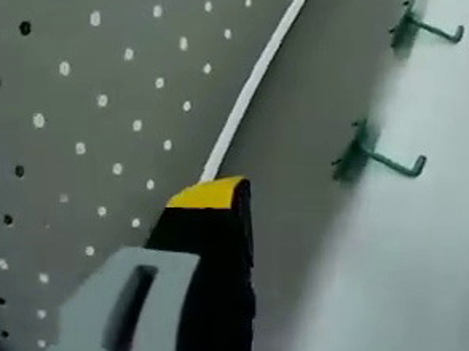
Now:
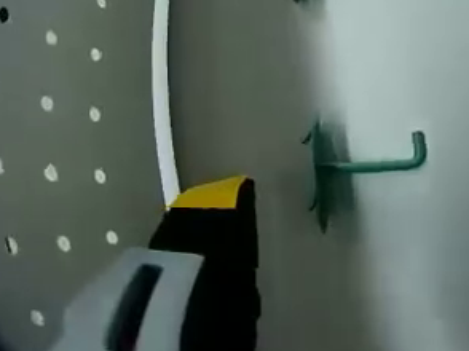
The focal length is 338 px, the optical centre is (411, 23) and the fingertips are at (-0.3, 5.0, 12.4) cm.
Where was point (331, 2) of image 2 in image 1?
[412, 57]
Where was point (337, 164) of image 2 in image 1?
[365, 148]
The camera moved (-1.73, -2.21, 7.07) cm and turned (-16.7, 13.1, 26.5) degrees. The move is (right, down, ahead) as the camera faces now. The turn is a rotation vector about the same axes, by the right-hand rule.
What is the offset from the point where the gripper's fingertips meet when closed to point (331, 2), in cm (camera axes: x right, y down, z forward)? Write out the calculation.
In image 1: (412, 57)
Lens distortion: small
Corrected for the turn = (412, 57) rotated by (16.7, -13.1, -26.5) degrees = (328, -26)
Parallax in y = -26 − 2 = -28 px
Pixels from centre = -26 − 23 = -49 px
Depth = (focal length × move down − pixels from centre × move ahead) ÷ parallax = (338 × (-2.21) − (-49) × 7.07) ÷ (-28) = (-746.98 − (-346.43)) ÷ (-28) = -400.55 ÷ (-28) = 14.3 cm
Right of the camera = (x − centre x) × depth ÷ focal length = (331 − 411) × 14.3 ÷ 338 = -3.4 cm
Down from the camera = (y − centre y) × depth ÷ focal length = (2 − 23) × 14.3 ÷ 338 = -0.9 cm
Offset = (right, down, depth) − fingertips = (-3.4, -0.9, 14.3) − (-0.3, 5.0, 12.4) = (-3.1, -5.9, 1.9) cm
Between the fingers? no
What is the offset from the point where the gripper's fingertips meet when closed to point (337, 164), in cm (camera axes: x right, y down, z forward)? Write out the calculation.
In image 1: (365, 148)
Lens distortion: large, but it mostly cancels out here
Corrected for the turn = (365, 148) rotated by (16.7, -13.1, -26.5) degrees = (329, 74)
Parallax in y = 74 − 164 = -90 px
Pixels from centre = 74 − 23 = 51 px
Depth = (focal length × move down − pixels from centre × move ahead) ÷ parallax = (338 × (-2.21) − 51 × 7.07) ÷ (-90) = (-746.98 − 360.57) ÷ (-90) = -1107.55 ÷ (-90) = 12.3 cm
Right of the camera ≈ -2.9 cm
Down from the camera ≈ 5.6 cm
Offset = (right, down, depth) − fingertips = (-2.9, 5.6, 12.3) − (-0.3, 5.0, 12.4) = (-2.6, 0.6, -0.1) cm
Between the fingers? maybe
